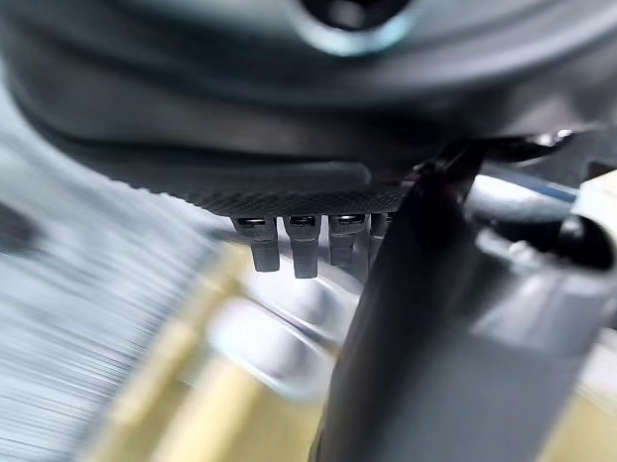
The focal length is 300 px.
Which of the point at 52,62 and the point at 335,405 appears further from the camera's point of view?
the point at 335,405

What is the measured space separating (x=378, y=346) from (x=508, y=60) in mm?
52

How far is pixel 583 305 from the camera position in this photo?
0.04 m

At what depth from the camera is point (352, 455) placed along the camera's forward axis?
2.46 inches

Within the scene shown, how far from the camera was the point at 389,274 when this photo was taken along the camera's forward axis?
0.198 feet

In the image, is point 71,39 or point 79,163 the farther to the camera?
point 79,163

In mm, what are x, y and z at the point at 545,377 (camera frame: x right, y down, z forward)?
(38, 24, 46)

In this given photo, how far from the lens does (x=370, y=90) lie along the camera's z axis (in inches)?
1.85

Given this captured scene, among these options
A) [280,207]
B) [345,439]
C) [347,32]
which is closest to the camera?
[347,32]

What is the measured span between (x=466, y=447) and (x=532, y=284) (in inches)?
1.31

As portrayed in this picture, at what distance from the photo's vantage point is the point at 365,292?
0.225ft

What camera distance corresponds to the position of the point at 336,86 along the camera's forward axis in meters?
0.05

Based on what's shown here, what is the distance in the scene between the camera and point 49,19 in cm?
4.2

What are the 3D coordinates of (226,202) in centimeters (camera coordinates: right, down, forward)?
(-2.2, -0.7, 8.1)

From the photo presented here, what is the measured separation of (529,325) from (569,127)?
0.04m

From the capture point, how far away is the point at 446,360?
50mm

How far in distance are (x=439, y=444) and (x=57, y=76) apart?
90 mm

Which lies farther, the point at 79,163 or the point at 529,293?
the point at 79,163

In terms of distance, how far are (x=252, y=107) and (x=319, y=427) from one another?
0.254 ft

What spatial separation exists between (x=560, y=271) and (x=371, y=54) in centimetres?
4.2

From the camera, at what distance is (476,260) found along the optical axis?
4.5 cm

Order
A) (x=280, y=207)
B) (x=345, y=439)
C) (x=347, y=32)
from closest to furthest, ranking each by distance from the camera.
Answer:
(x=347, y=32)
(x=345, y=439)
(x=280, y=207)

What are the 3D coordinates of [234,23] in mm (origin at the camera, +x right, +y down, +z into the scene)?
(-10, -28, 42)
